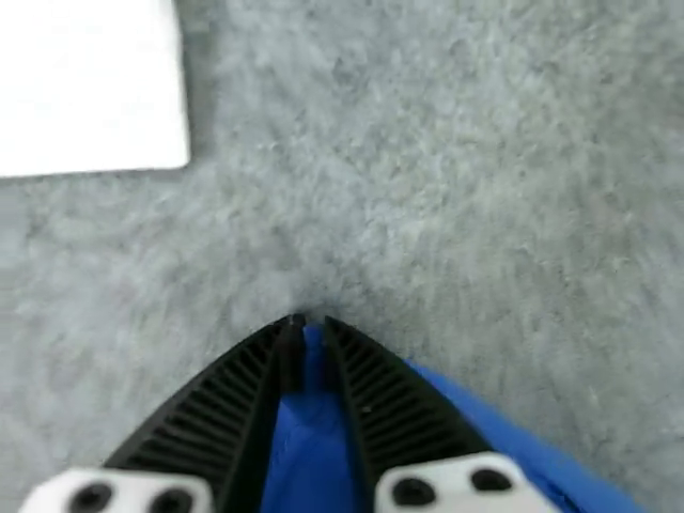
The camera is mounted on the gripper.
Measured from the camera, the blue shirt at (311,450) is 5.0 inches away.
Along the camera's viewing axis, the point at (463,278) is 4.9 inches out.
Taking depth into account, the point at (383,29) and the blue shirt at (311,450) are 4.1 inches apart.
